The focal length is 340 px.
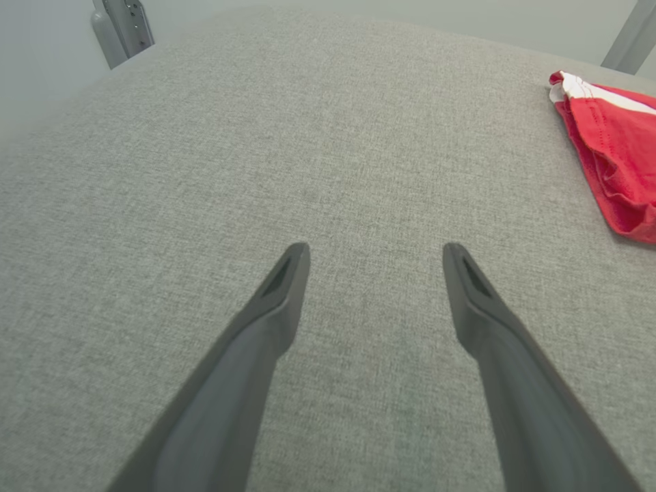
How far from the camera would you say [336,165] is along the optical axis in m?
0.186

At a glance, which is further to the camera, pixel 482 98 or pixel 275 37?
pixel 275 37

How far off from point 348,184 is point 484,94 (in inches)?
5.84

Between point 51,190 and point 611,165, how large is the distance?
11.93 inches

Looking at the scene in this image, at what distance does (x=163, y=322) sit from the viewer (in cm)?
13.7

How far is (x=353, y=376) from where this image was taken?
12.6cm

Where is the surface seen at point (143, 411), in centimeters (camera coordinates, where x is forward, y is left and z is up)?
(12.1, 6.3, -5.7)

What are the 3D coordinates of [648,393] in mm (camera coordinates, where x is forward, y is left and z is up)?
(117, -128, -60)

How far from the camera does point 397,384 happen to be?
0.124 m

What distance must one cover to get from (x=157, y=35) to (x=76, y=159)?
2.437ft

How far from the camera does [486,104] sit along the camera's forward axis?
228mm

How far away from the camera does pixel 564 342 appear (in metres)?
0.129

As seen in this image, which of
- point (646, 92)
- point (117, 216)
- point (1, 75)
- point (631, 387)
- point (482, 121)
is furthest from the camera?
point (1, 75)

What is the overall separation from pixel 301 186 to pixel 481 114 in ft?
0.465

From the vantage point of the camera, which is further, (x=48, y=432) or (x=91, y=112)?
(x=91, y=112)

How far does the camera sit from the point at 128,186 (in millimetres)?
177

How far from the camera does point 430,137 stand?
0.658 ft

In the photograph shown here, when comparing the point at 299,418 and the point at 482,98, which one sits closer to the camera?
the point at 299,418

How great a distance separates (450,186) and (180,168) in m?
0.146

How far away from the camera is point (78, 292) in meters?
0.144

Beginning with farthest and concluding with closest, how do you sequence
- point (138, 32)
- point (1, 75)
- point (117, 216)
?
point (138, 32) → point (1, 75) → point (117, 216)

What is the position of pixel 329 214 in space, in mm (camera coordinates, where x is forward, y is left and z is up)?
(166, -1, 16)
